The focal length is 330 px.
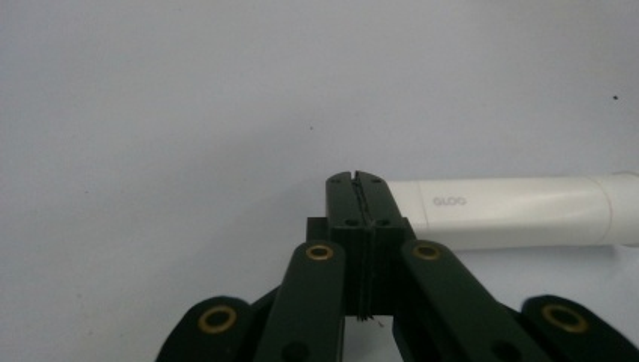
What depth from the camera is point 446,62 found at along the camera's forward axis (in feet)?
0.561

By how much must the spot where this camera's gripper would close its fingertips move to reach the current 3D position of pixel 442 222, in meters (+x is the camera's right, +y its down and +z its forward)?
(0.023, 0.005, -0.023)

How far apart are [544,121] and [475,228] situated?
95 mm

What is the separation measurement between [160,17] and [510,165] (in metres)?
0.200

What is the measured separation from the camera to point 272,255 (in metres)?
0.111

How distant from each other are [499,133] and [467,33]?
7.6 centimetres

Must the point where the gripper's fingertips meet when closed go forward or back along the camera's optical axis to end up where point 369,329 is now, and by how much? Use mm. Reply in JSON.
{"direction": "back", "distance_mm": 27}

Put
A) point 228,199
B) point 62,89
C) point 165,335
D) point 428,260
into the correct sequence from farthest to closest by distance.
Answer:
point 62,89, point 228,199, point 165,335, point 428,260

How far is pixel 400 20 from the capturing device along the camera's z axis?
19.2 centimetres

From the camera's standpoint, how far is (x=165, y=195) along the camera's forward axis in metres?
0.122

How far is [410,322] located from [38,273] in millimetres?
116

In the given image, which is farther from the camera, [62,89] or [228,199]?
[62,89]

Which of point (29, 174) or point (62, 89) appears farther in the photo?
point (62, 89)

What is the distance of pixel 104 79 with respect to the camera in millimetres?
158

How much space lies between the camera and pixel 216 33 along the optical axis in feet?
0.590

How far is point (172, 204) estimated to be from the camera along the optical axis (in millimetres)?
121

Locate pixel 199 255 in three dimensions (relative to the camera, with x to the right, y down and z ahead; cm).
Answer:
(-4.0, 2.5, 11.0)

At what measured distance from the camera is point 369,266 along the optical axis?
0.074 meters

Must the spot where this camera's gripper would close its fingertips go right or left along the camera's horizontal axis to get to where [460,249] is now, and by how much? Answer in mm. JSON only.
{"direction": "right", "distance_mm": 33}

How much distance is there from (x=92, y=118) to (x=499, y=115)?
0.604 ft

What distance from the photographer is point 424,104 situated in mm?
153

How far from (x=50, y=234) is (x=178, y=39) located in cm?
11.6

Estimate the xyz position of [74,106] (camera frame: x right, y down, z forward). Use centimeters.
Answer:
(-11.1, -3.4, 14.7)

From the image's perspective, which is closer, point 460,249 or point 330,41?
point 460,249

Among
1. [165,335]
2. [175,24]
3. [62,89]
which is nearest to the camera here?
[165,335]

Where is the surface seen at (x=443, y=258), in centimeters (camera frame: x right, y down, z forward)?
(2.6, 1.6, 6.7)

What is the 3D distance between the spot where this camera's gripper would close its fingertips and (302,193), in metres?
0.021
